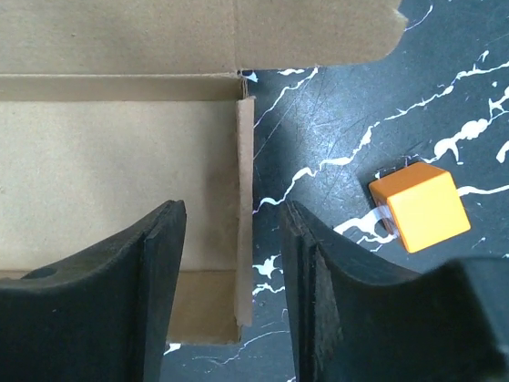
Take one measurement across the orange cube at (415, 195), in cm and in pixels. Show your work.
True span: about 3.8 cm
Edges: (404, 168), (435, 243)
Span in pixels = sqrt((435 - 404)^2 + (243 - 168)^2) = 81 px
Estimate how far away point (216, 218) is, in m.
0.187
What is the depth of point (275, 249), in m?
0.188
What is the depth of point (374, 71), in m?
0.172
